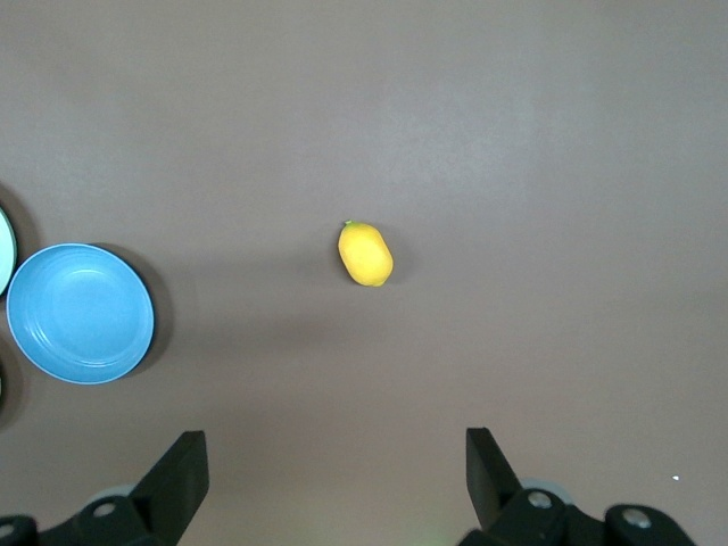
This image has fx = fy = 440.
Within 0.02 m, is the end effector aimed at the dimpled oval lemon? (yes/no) No
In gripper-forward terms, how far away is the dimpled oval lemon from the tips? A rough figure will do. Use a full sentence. The forward distance from the fingertips along the approach axis to the dimpled oval lemon is 0.38 m.
